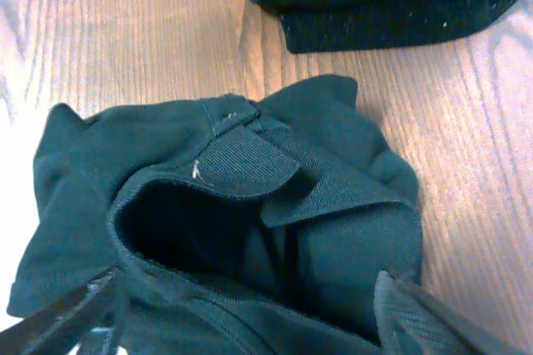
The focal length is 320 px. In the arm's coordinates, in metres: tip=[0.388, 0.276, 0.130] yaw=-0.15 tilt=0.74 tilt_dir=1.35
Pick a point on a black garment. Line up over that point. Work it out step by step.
Black garment: at (330, 25)
Where the gripper would land: (242, 286)
Gap right in the picture ≈ 0.073 m
Gap up in the picture ≈ 0.213 m
Picture right, in the arm's axes = (cos(yaw), sin(yaw)) = (cos(-0.15), sin(-0.15)) = (0.989, -0.149)
Picture up, in the arm's axes = (-sin(yaw), cos(yaw)) = (0.149, 0.989)
Move = gap right × picture right + gap up × picture up = 0.073 × (0.989, -0.149) + 0.213 × (0.149, 0.989) = (0.104, 0.200) m
Target = tip + move = (0.388, 0.276) + (0.104, 0.200) = (0.492, 0.476) m
Distance to move = √(0.104² + 0.200²) = 0.225 m
Already lined up (within 0.02 m)? 0.225 ≥ 0.02, so no
